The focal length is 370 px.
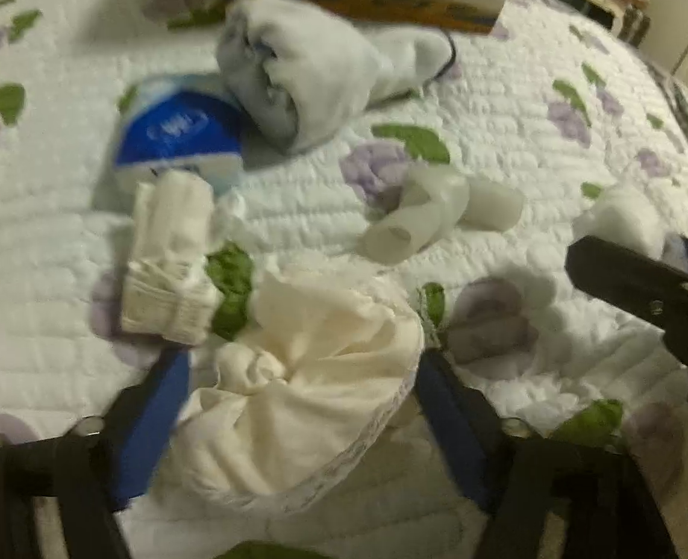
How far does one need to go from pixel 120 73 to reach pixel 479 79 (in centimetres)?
23.0

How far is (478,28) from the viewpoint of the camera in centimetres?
23.1

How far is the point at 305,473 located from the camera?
0.090 metres

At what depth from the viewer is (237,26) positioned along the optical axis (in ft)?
0.399

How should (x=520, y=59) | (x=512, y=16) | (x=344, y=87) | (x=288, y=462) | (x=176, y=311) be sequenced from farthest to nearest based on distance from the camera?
(x=512, y=16)
(x=520, y=59)
(x=344, y=87)
(x=176, y=311)
(x=288, y=462)

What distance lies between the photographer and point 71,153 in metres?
0.140

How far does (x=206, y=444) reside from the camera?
3.40 inches

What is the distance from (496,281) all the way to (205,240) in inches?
4.64

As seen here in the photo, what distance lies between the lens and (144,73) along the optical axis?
0.169m

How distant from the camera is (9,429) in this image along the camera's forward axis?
0.089 meters

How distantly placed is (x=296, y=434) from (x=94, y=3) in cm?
30.7

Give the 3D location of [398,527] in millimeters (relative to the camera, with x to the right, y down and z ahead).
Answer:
(21, 83, 104)

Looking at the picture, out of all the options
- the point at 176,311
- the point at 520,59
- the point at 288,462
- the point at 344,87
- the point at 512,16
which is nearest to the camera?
the point at 288,462

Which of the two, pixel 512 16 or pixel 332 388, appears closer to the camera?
pixel 332 388

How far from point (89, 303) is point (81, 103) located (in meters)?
0.122

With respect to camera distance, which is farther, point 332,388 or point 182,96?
point 182,96

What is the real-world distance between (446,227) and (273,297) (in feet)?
0.248

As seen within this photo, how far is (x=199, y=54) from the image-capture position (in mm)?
182

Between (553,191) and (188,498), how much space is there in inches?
9.02

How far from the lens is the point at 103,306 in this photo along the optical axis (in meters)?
0.120

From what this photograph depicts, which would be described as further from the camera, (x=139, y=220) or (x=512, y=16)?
(x=512, y=16)

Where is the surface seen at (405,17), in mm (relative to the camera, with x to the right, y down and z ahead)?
(50, -184, 215)

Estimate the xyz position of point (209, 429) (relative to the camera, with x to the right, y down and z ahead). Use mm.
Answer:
(-34, 40, 87)
